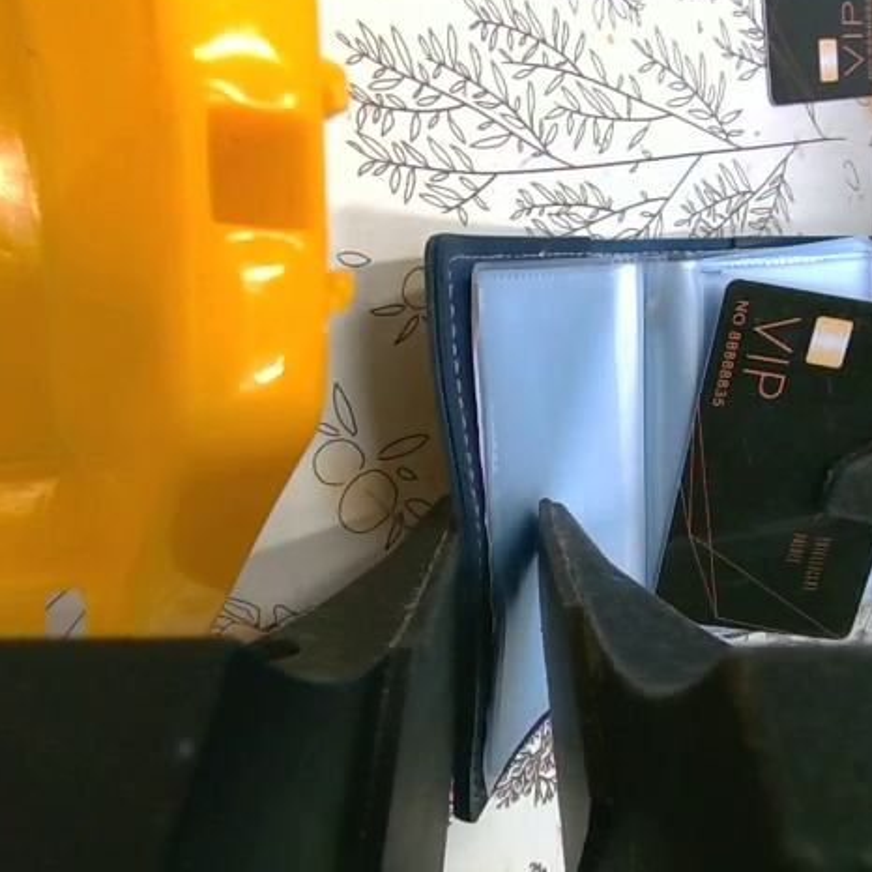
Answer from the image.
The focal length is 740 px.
### Which is it in the photo: is the dark card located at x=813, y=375 up or down from the floral cloth located at x=537, y=103?
A. up
B. down
B.

### When the dark card is moved to the floral cloth located at x=537, y=103, does it go right or left in the photo?
A. left
B. right
A.

### Would moving the gripper ahead by 1 inch carry its fingertips past the floral cloth located at x=537, y=103?
A. No
B. Yes
A.

### After a forward step of 1.9 inches, would the gripper's fingertips sit beyond the dark card?
A. Yes
B. No
A.

